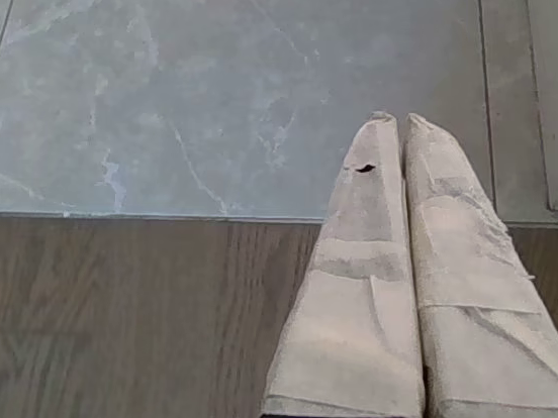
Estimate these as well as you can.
Q: What is the depth value of pixel (192, 315)?
A: Approximately 71.2 cm.
Q: What is the depth value of pixel (36, 233)?
A: Approximately 75.9 cm.
Q: What is the depth value of pixel (509, 111)?
A: Approximately 76.3 cm.
Q: What is the depth value of pixel (370, 57)?
A: Approximately 80.6 cm.
